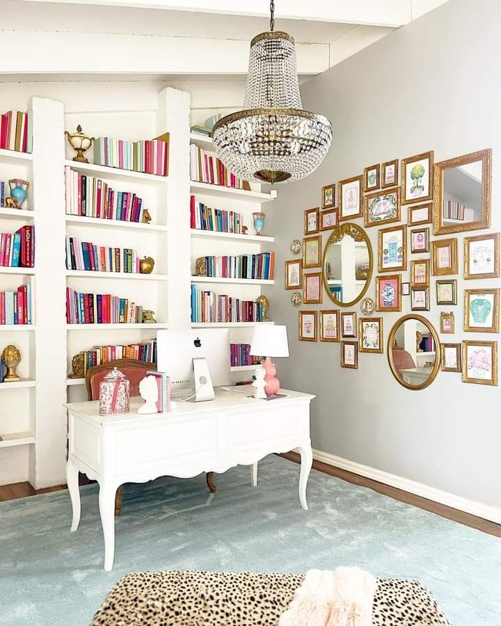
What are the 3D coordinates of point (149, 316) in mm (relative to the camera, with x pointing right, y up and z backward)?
(-847, -26, -4480)

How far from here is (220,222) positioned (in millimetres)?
4895

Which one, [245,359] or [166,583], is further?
[245,359]

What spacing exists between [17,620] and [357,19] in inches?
154

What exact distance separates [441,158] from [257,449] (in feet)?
7.32

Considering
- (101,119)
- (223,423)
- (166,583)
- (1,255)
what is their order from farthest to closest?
(101,119) > (1,255) > (223,423) > (166,583)

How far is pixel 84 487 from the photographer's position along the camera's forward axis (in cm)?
378

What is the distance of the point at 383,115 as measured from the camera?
396 centimetres

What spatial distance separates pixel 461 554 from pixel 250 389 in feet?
5.27

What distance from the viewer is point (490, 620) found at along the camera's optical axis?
7.03ft

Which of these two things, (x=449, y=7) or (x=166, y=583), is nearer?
(x=166, y=583)

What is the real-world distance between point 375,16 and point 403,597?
3.66m

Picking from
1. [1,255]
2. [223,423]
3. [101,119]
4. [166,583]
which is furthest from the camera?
[101,119]

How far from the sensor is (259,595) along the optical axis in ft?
4.15

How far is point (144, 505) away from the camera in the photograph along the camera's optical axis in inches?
135

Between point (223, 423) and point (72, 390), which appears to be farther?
point (72, 390)

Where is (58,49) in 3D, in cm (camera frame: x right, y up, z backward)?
(-133, 182, -367)

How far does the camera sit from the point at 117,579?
2.47 metres

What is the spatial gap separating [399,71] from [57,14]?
2353 millimetres

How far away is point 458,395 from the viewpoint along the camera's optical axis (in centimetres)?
340

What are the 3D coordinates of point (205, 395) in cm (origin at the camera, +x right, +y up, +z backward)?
(-27, -49, -315)

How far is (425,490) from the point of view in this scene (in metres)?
3.59

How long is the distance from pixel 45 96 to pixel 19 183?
2.50ft
